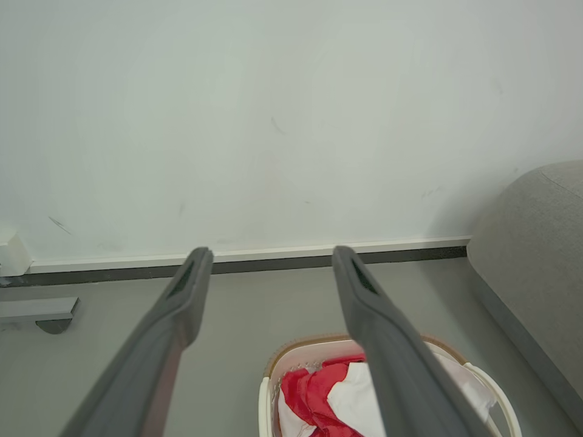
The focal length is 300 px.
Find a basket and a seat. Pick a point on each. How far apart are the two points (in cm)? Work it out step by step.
Basket: at (264, 400), depth ≈ 36.1 cm
Seat: at (574, 255), depth ≈ 41.9 cm
Gap across the image ≈ 49.4 cm
Depth gap = 41.9 - 36.1 = 5.8 cm
Total distance = sqrt(gap across the image^2 + depth gap^2) = sqrt(49.4^2 + 5.8^2) = 49.7 cm
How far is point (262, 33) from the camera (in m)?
0.471
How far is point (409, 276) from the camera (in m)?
0.755
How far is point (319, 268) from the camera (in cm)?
78.4
